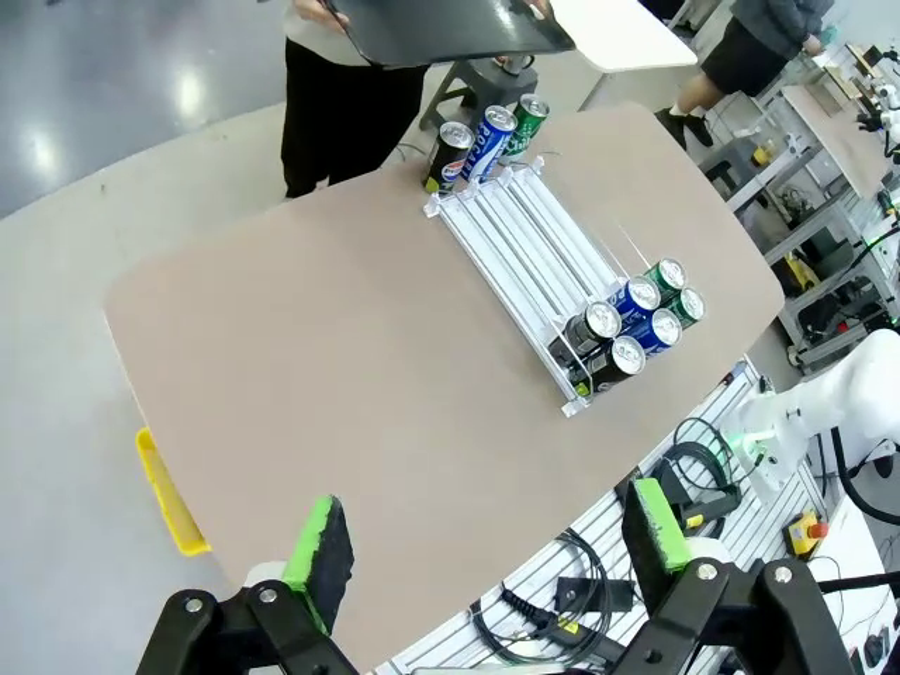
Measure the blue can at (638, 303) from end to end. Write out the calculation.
Real span ≈ 5.5 cm
Endpoints: (626, 282), (646, 318)
Apparent span = √((646 − 626)² + (318 − 282)²) = 41 px
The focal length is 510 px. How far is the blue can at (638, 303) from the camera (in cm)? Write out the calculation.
Depth = focal length × real span / apparent span = 510 × 5.5 / 41 = 68.4 cm
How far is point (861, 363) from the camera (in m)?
0.702
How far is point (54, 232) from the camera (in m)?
1.375
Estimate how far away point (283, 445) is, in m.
0.580
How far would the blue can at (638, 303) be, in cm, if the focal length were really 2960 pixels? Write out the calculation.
Depth = focal length × real span / apparent span = 2960 × 5.5 / 41 = 397.1 cm
